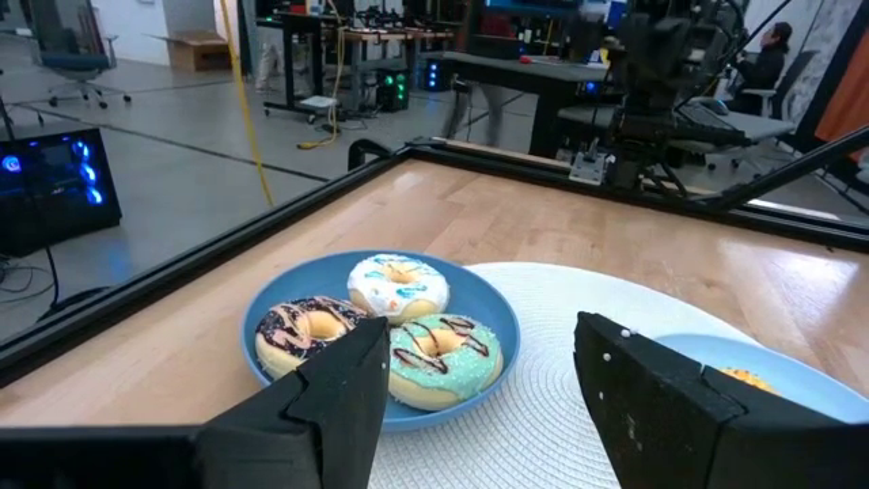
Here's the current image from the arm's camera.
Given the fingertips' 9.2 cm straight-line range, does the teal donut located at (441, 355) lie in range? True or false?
False.
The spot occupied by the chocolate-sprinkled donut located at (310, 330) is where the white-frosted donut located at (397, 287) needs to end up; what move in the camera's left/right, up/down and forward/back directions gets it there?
5.6 cm to the left, 2.6 cm down and 4.4 cm back.
